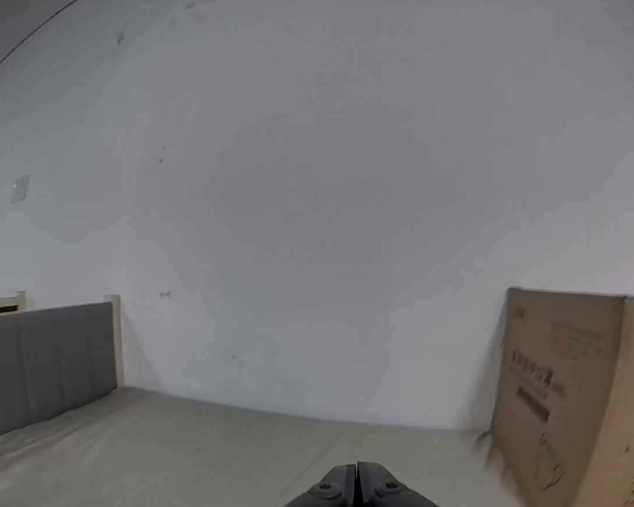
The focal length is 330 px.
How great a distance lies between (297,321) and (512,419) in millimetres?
764

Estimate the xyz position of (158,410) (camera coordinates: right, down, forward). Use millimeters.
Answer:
(-589, 525, 1012)

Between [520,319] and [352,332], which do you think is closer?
[520,319]

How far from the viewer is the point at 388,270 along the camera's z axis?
41.64 inches

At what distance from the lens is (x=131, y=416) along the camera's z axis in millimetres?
929

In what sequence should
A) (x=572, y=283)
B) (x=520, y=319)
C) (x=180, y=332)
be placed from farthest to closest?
1. (x=180, y=332)
2. (x=572, y=283)
3. (x=520, y=319)

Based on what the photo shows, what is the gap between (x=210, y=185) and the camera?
4.055ft

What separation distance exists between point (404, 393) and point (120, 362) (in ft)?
3.939

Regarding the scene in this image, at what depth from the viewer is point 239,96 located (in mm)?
1248

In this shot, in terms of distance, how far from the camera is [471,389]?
954 millimetres

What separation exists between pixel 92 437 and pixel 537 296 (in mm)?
1335

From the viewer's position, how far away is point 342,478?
8.1 centimetres

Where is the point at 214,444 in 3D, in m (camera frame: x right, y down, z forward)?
(-0.312, 0.522, 0.807)

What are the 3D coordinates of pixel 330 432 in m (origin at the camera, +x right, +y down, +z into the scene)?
(0.031, 0.551, 0.919)

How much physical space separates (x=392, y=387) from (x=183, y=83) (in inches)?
60.52

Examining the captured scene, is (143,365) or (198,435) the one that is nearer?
(198,435)

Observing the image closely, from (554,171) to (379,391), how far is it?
1.001m

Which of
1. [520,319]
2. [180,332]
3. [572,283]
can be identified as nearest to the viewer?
[520,319]

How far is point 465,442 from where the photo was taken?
0.830 meters

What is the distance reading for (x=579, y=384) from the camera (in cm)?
45.3

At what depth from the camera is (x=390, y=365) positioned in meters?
1.024

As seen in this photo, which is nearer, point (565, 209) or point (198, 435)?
point (198, 435)

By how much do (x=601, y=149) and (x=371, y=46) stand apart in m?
0.952
